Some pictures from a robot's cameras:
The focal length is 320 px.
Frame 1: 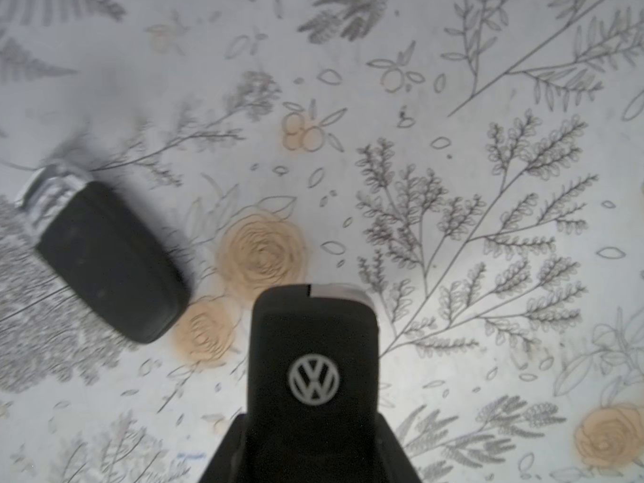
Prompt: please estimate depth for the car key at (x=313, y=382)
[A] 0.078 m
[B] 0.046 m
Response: [A] 0.078 m

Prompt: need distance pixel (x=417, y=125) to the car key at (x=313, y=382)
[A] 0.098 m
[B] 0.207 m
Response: [A] 0.098 m

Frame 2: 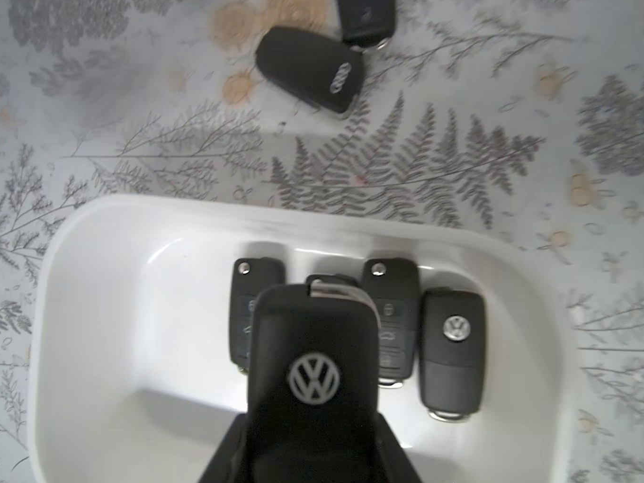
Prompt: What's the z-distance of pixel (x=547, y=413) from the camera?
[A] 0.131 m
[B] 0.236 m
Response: [A] 0.131 m

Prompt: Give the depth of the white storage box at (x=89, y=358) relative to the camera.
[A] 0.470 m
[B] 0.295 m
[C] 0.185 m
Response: [C] 0.185 m

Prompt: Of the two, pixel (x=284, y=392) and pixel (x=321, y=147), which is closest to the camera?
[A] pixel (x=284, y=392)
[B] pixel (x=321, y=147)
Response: [A] pixel (x=284, y=392)

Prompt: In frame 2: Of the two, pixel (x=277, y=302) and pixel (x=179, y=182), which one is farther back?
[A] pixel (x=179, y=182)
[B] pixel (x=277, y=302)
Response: [A] pixel (x=179, y=182)

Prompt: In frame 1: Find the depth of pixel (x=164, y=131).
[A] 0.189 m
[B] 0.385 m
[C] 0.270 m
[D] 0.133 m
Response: [D] 0.133 m

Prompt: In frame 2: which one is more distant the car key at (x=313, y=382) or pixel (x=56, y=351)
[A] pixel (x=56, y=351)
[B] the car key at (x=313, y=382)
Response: [A] pixel (x=56, y=351)

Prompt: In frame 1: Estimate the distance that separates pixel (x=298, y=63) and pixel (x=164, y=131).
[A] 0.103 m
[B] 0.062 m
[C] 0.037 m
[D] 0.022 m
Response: [B] 0.062 m

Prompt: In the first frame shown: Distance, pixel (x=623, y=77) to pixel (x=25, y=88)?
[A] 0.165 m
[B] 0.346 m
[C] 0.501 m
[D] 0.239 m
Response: [D] 0.239 m

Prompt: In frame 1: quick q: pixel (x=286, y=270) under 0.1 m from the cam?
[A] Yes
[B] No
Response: [B] No

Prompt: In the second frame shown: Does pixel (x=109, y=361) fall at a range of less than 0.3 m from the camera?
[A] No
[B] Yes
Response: [B] Yes

